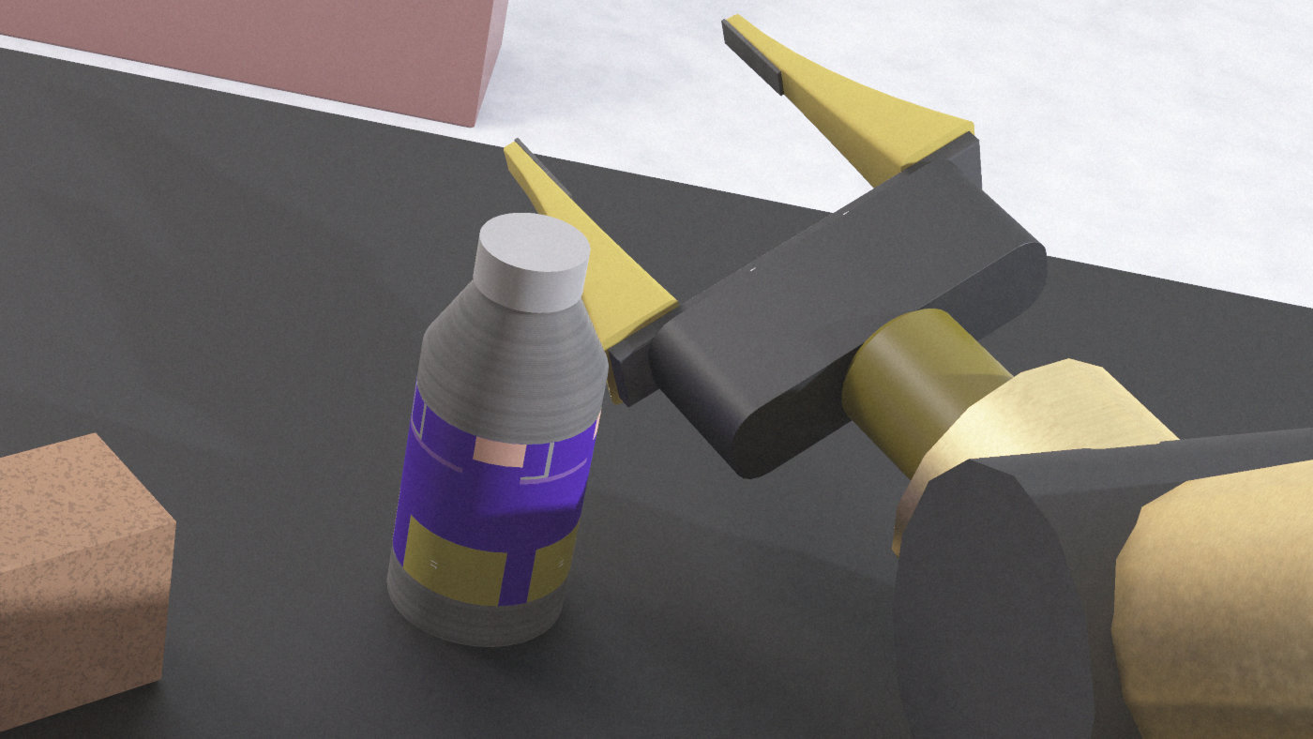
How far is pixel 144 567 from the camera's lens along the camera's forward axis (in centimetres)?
72.0

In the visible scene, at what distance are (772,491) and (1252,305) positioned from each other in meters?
0.25

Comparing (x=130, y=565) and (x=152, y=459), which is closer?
(x=130, y=565)

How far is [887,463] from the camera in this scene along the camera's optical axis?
35.25 inches

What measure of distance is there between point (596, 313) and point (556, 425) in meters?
0.08

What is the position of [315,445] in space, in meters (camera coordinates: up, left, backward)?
(-0.024, 0.105, -0.850)

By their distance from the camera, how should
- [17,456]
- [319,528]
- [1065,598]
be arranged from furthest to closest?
[319,528]
[17,456]
[1065,598]

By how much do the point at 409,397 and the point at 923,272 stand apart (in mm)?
178

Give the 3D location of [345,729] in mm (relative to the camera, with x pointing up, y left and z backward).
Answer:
(-97, 84, -744)

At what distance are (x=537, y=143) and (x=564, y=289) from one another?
167.4 centimetres

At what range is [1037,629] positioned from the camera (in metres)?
0.69

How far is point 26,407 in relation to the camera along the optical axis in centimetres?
84.1

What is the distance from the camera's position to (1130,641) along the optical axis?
2.158 feet

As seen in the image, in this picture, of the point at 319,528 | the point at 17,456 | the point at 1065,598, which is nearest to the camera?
the point at 1065,598

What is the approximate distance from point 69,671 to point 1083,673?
0.26m

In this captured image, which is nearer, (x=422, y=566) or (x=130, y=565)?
(x=130, y=565)

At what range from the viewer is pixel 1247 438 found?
2.430ft

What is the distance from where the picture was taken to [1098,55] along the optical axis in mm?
2745

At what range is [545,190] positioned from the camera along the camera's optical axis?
2.810ft

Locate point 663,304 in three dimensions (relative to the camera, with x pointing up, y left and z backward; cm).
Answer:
(1.9, -0.2, -80.9)

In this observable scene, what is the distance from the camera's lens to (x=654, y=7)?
8.741ft

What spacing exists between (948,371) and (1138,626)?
13.9 cm

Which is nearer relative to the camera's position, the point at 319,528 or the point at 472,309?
the point at 472,309
